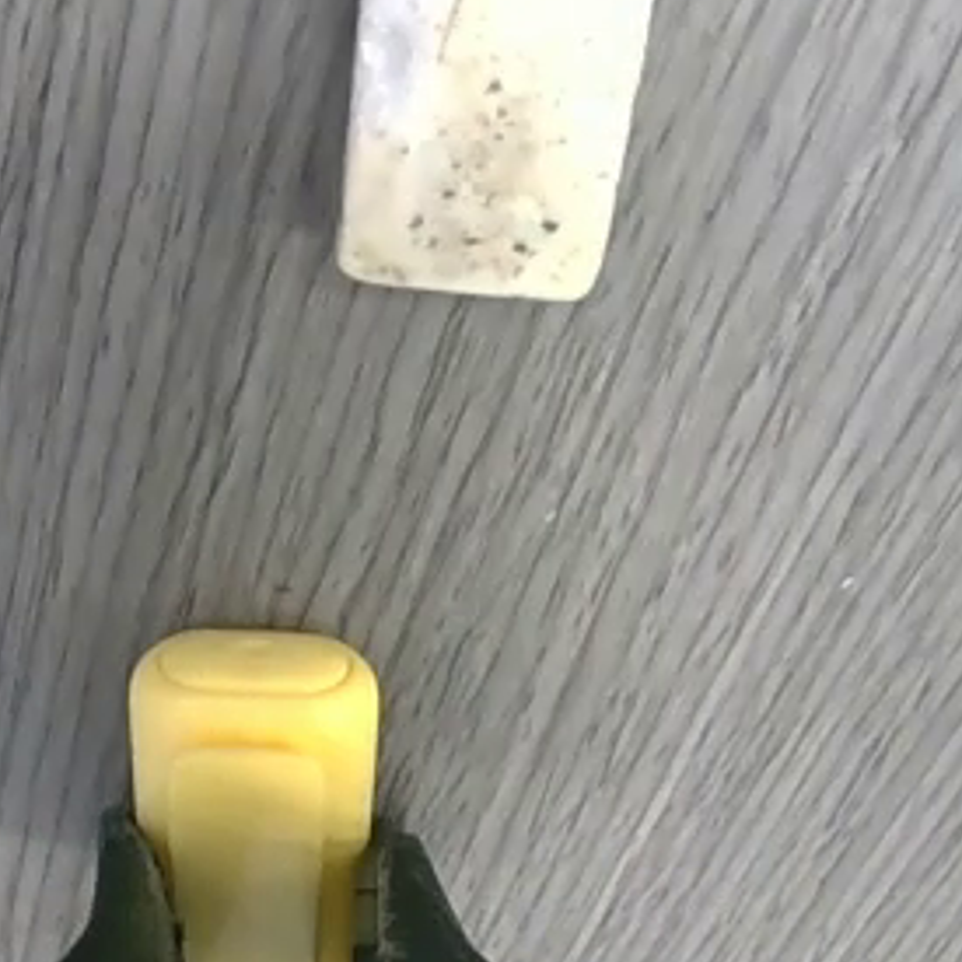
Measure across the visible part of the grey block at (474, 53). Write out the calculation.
True size ≈ 2.0 cm
Endpoints: (358, 42), (640, 71)
Size in the image = √((640 - 358)² + (71 - 42)²) = 283 px
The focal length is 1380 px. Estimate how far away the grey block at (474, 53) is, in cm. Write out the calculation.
Depth = focal length · true size / size in the image = 1380 · 2.0 / 283 = 9.8 cm
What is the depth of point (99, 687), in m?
0.14
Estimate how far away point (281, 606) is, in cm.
13.5
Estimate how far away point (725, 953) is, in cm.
16.1
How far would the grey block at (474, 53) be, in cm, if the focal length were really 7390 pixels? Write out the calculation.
Depth = focal length · true size / size in the image = 7390 · 2.0 / 283 = 52.2 cm
